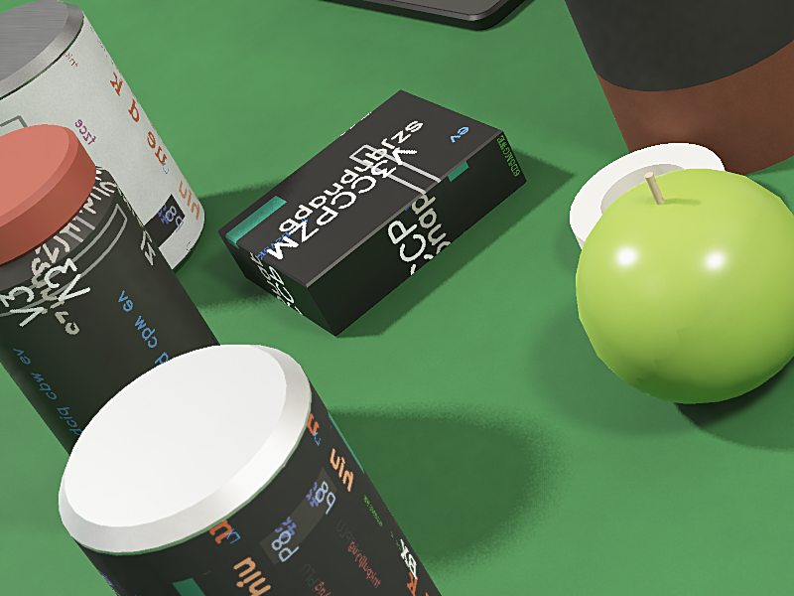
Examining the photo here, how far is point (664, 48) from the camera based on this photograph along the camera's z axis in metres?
0.566

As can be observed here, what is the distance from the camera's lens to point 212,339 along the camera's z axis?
0.564 metres

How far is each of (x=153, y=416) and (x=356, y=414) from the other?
7.09 inches

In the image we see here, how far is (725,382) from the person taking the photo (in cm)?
48.5

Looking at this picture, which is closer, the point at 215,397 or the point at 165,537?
the point at 165,537

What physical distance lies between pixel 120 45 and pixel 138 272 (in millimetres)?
407

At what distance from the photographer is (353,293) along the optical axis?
620 mm

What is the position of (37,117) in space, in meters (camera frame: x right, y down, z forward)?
(-0.136, -0.068, 0.648)

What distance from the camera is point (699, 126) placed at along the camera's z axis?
22.98 inches

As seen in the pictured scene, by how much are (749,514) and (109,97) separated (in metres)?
0.316

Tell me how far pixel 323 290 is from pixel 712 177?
17.0 cm

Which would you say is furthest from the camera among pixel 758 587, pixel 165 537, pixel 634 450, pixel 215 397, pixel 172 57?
pixel 172 57

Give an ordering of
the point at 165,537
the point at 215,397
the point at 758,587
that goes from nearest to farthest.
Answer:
the point at 165,537 < the point at 215,397 < the point at 758,587

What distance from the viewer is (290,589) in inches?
15.39

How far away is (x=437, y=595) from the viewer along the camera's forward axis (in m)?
0.440

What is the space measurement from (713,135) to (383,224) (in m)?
0.121

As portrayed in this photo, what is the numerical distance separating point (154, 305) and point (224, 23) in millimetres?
369

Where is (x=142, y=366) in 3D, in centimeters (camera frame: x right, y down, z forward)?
(-7.9, 2.1, 53.4)

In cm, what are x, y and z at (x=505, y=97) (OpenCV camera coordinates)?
(4.4, -8.2, 70.1)

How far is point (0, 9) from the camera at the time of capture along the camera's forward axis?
1028 mm

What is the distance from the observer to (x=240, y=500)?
1.234 ft

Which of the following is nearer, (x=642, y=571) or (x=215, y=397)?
(x=215, y=397)

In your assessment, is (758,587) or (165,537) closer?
(165,537)
